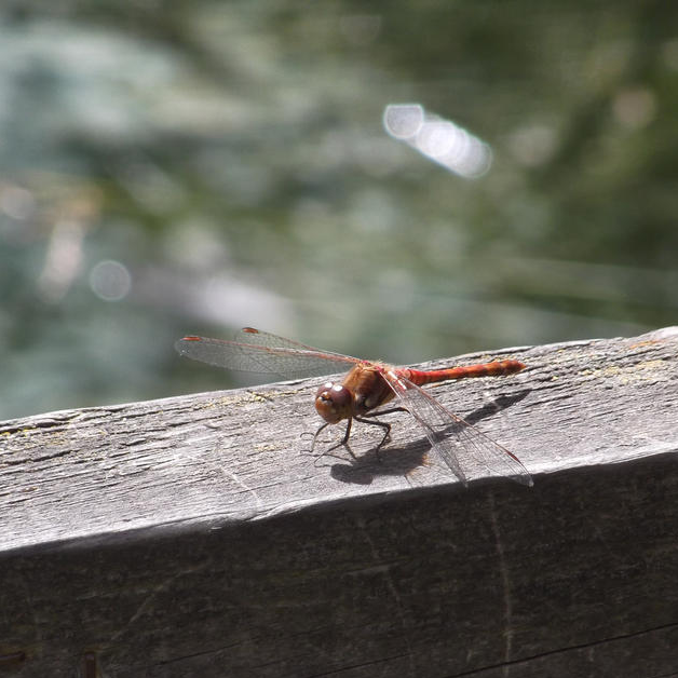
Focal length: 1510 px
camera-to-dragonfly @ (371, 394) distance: 9 inches
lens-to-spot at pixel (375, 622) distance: 6 inches
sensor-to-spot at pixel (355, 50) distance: 13 inches
